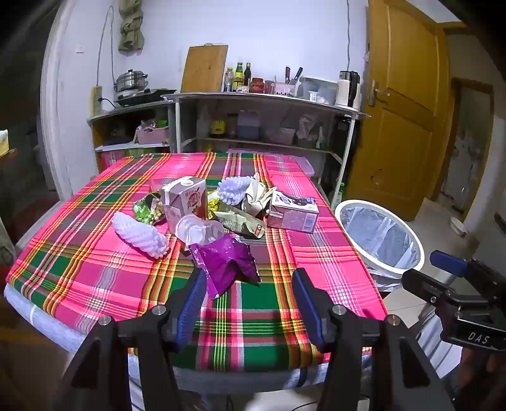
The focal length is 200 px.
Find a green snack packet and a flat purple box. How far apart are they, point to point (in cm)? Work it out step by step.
Green snack packet: pixel (145, 210), depth ≈ 27.3 cm
Flat purple box: pixel (293, 213), depth ≈ 27.1 cm
Gap in the image plane ≈ 22.4 cm
Depth gap = 27.3 - 27.1 = 0.2 cm
Total distance = √(gap in the image plane² + depth gap²) = √(22.4² + 0.2²) = 22.4 cm
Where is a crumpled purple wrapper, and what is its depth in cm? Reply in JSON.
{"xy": [226, 266], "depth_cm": 18.2}
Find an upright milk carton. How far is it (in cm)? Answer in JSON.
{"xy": [185, 199], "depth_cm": 22.1}
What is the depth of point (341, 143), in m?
1.183
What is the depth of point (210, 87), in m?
1.134
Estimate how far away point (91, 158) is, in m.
1.021
